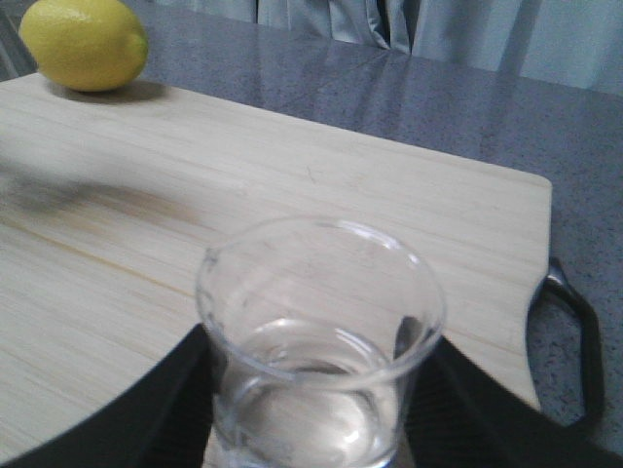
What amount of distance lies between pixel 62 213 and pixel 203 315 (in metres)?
0.15

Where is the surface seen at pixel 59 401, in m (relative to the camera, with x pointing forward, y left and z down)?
(0.135, 0.072, 0.050)

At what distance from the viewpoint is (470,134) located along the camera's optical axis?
0.39 metres

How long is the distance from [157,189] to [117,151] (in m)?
0.05

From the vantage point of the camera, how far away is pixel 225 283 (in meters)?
0.11

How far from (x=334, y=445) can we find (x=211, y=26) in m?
0.65

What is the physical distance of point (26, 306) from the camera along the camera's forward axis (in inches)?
6.47

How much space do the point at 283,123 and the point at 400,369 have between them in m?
0.26

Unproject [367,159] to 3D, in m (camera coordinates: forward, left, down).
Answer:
(0.287, -0.032, -0.039)

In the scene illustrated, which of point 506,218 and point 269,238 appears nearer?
point 269,238

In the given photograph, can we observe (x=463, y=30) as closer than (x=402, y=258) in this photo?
No

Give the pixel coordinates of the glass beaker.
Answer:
(317, 331)

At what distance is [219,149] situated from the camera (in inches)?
11.19

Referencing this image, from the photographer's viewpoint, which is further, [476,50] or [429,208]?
[476,50]

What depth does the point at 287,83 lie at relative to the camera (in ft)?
1.52

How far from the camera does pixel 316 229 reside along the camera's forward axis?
0.11m

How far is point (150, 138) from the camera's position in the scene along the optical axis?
11.35 inches

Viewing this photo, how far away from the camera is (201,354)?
0.10m
